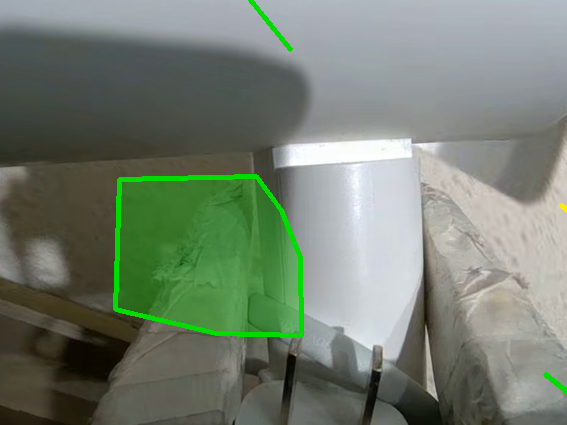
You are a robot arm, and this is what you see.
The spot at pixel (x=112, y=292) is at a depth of 0.217 metres.
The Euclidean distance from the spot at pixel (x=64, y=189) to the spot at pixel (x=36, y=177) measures 0.012 metres.
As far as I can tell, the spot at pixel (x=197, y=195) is 0.228 metres from the camera.
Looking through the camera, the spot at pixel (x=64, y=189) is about 0.212 metres away.
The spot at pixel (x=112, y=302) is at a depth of 0.217 metres.
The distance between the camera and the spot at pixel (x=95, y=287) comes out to 0.215 metres.
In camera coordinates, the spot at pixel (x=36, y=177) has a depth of 0.208 metres.
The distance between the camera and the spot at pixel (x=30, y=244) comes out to 0.208 metres.
